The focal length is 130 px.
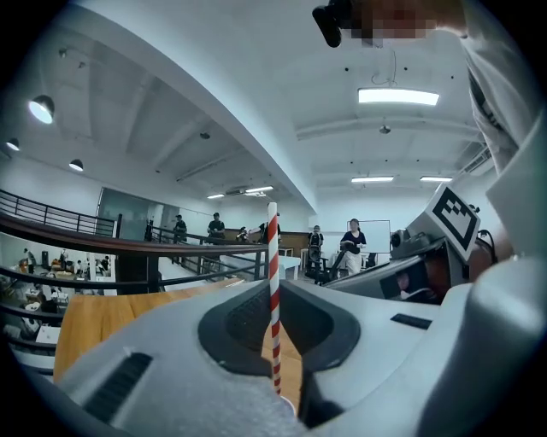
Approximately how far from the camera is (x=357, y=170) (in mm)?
3787

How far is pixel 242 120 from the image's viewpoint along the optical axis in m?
1.14

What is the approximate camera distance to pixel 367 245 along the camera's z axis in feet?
10.66

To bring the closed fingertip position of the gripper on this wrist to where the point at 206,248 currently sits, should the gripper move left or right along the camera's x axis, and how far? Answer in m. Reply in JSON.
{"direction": "left", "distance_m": 0.512}

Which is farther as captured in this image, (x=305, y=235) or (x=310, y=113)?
(x=305, y=235)

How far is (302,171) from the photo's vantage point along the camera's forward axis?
10.365ft

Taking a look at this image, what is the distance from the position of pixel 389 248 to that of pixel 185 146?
22.379ft

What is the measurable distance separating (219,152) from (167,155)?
221.9cm

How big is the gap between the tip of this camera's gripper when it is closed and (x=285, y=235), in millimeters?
5846

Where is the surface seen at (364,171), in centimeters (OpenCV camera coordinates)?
(306.6, -156.7, 373.4)

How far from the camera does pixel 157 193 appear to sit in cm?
462.1

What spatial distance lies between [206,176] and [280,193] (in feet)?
11.44

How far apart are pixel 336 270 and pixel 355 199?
3592mm

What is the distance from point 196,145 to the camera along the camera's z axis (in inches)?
132.52

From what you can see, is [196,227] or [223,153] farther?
[196,227]

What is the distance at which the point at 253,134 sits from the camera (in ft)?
4.32

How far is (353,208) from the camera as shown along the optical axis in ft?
15.20

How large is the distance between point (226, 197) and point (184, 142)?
11.906ft

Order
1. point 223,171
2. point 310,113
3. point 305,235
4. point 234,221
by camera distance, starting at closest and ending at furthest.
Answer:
point 310,113
point 223,171
point 305,235
point 234,221

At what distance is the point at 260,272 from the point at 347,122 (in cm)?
336.0

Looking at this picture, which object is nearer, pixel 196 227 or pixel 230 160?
pixel 230 160

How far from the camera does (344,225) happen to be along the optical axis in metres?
4.72

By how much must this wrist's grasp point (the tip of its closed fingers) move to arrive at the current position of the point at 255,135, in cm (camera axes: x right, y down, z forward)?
(-22.3, -101.8, 125.1)

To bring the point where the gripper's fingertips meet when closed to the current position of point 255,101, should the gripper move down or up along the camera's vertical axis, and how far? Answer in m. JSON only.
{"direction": "up", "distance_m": 1.570}

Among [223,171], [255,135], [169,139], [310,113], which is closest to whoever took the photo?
[255,135]

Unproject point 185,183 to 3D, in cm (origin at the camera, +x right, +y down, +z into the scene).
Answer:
(-450.6, -169.4, 573.0)

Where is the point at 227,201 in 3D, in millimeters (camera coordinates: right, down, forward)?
(-2437, -843, 6509)
